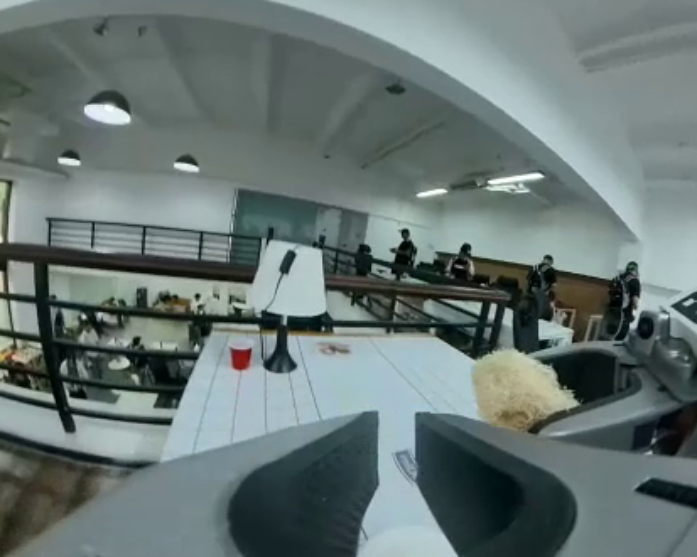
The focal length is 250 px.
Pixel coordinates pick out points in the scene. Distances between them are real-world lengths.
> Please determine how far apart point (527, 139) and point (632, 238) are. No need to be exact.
3.5 m.
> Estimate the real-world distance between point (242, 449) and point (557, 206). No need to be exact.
5.8 m.
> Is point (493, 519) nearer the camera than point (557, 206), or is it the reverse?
Point (493, 519).
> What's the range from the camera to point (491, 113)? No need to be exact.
1.3 m.
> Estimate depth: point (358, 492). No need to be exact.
0.1 m.
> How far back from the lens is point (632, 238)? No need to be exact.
2.6 m.
